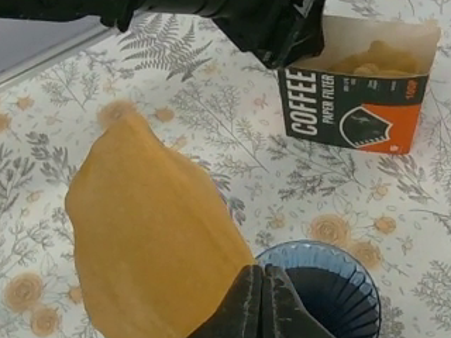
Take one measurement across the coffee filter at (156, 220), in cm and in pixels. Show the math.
True size ≈ 5.4 cm
Edge pixels: (83, 294), (205, 172)
Size in the image = √((205 − 83)² + (294 − 172)²) = 173 px
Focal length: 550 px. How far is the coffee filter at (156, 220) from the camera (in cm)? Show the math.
Distance from the camera = focal length × true size ÷ size in the image = 550 × 5.4 ÷ 173 = 17.2 cm
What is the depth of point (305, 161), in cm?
58.2
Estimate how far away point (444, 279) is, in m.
0.510
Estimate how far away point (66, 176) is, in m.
0.595
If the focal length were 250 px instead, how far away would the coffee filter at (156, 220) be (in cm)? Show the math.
Distance from the camera = focal length × true size ÷ size in the image = 250 × 5.4 ÷ 173 = 7.8 cm
